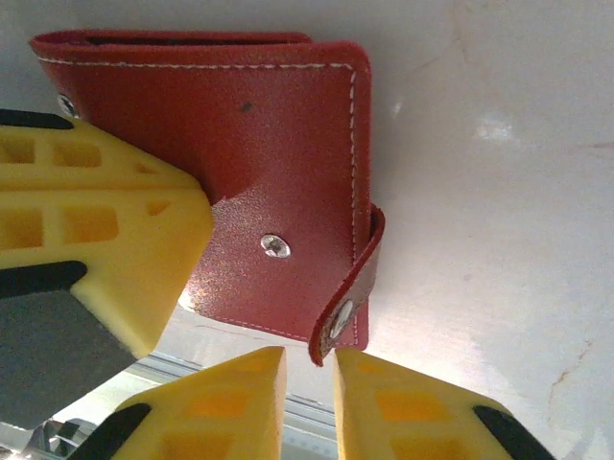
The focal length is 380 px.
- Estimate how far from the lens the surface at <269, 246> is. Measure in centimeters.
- Seen from the camera, the surface at <269, 246> lies at a depth of 10.8 centimeters.
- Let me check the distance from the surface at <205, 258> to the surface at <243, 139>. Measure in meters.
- The surface at <243, 139> lies at a distance from the surface at <205, 258> of about 0.052 meters.
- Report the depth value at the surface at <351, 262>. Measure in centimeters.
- From where the picture was taken, the surface at <351, 262> is about 10.2 centimeters away.
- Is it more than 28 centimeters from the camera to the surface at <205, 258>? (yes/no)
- No
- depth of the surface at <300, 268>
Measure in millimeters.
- From the lens, the surface at <300, 268> is about 111 millimeters away.
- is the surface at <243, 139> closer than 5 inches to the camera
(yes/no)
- Yes
